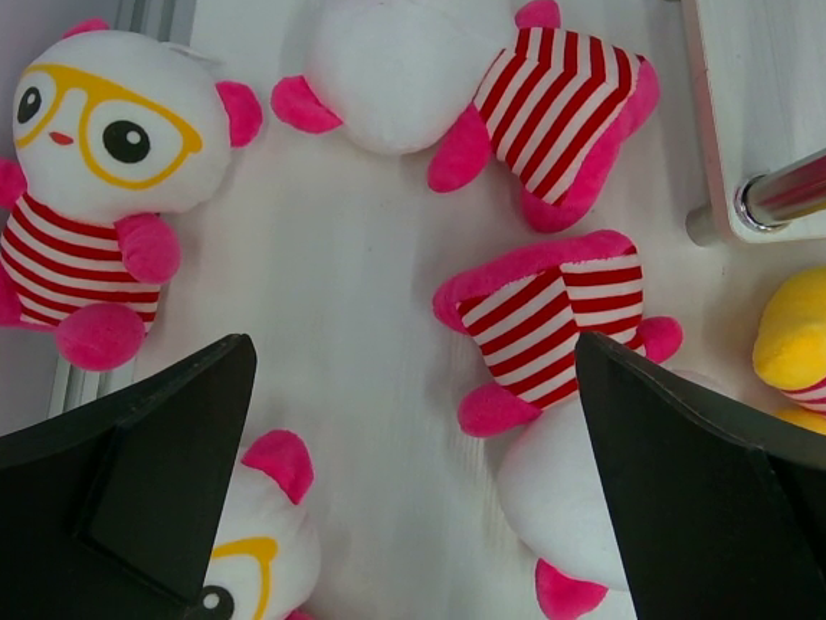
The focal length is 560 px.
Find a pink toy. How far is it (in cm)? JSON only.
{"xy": [128, 131], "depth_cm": 27.7}
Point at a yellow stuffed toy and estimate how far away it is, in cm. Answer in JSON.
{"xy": [809, 340], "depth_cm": 26.5}
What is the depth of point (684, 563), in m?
0.089
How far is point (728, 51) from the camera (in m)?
0.286
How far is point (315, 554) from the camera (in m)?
0.278
